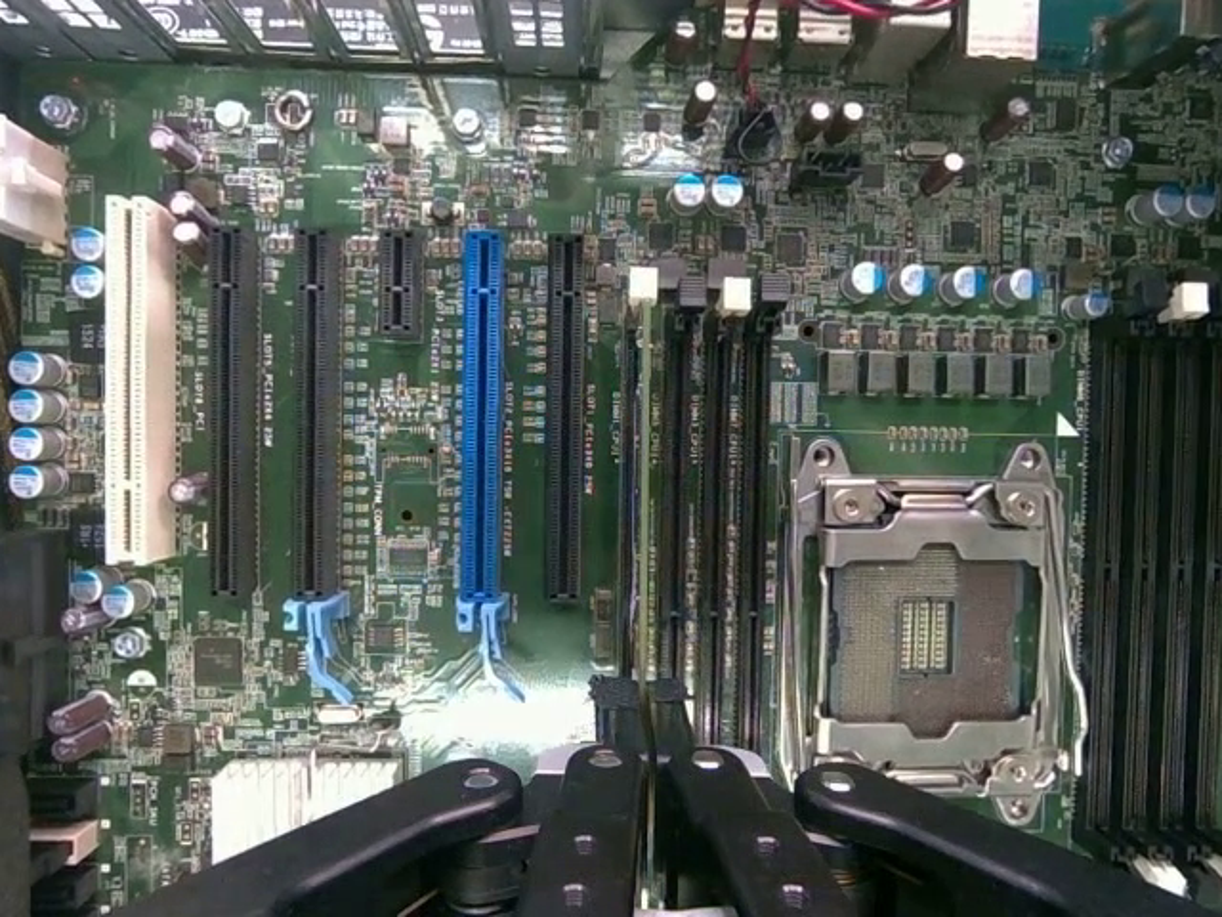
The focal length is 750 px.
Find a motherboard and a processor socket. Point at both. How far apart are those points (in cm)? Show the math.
Motherboard: at (447, 402), depth ≈ 19.2 cm
Processor socket: at (927, 587), depth ≈ 19.6 cm
Gap in the image plane ≈ 13.4 cm
Depth gap = 19.6 - 19.2 = 0.4 cm
Distance = √(gap in the image plane² + depth gap²) = √(13.4² + 0.4²) = 13.4 cm
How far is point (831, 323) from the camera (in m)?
0.20
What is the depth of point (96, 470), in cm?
18.7
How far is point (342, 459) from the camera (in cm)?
19.1
